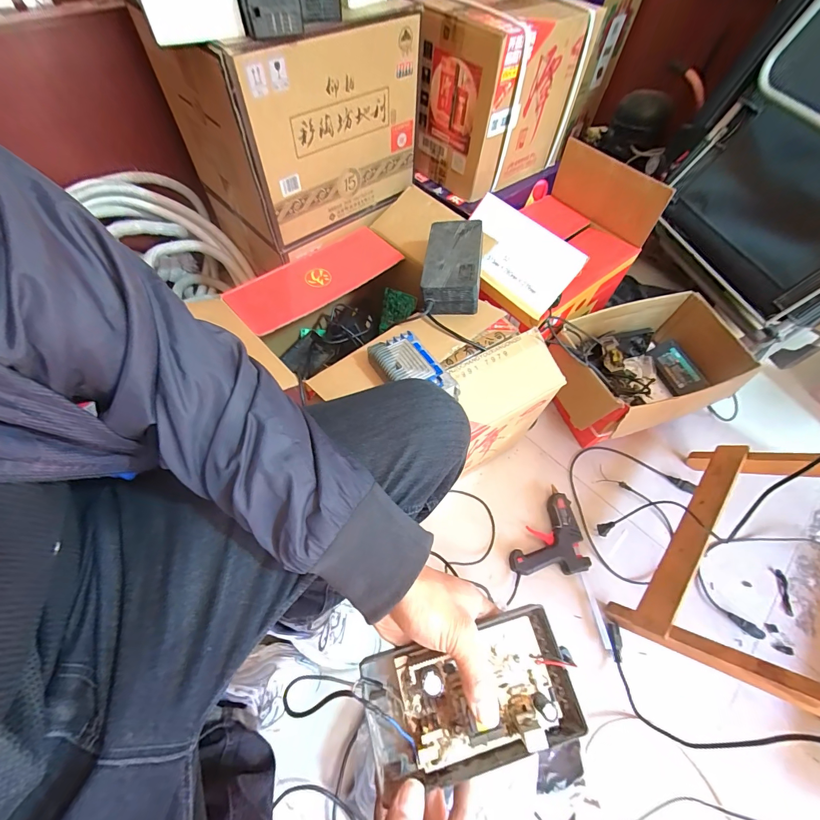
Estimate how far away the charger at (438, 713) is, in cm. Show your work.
Endpoints: (369, 734), (566, 669)
Real span ~ 17.2 cm
Span in pixels = sqrt((566 - 369)**2 + (734 - 669)**2) = 207 px
Focal length ~ 370 px
Depth = focal length * real span / span in pixels = 370 * 17.2 / 207 = 30.7 cm
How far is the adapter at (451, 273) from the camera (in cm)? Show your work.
Endpoints: (452, 220), (449, 315)
Real span ~ 18.4 cm
Span in pixels = sqrt((452 - 449)**2 + (315 - 220)**2) = 95 px
Depth = focal length * real span / span in pixels = 370 * 18.4 / 95 = 71.7 cm
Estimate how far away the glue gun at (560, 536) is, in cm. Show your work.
Endpoints: (564, 494), (564, 574)
Real span ~ 17.1 cm
Span in pixels = 574 - 494 = 80 px
Depth = focal length * real span / span in pixels = 370 * 17.1 / 80 = 79.1 cm
